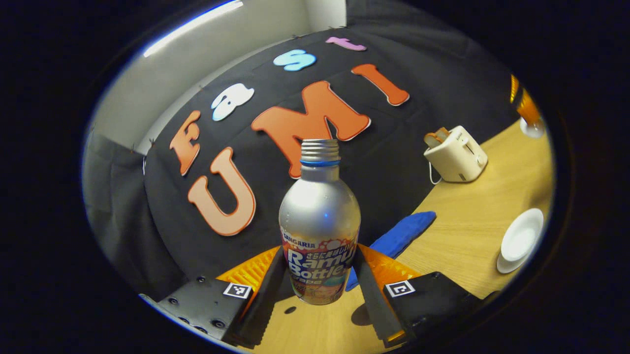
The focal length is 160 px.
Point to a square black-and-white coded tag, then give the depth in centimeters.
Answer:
(237, 290), 5.7 centimeters

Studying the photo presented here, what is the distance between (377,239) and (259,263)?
422 mm

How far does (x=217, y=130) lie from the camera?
460 mm

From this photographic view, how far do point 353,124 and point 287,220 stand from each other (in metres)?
0.470

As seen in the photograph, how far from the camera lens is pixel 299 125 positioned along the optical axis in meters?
0.462

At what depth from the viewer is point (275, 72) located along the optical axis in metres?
0.498

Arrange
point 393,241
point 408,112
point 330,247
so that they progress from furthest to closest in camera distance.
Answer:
point 408,112
point 393,241
point 330,247

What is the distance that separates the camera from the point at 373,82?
50.4cm

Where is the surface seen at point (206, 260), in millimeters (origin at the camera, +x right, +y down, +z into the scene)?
(-396, 336, 401)

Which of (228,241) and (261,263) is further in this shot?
(228,241)

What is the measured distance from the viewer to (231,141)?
0.455m

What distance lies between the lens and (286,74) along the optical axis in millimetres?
500

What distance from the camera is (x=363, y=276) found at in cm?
9.1

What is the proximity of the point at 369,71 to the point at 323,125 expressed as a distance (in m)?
0.399

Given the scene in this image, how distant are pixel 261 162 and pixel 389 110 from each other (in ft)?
1.672

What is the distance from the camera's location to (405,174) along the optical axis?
0.483 metres

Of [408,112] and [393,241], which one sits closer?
[393,241]

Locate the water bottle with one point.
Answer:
(319, 221)

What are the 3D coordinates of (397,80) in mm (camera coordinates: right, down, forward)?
(342, -468, 462)
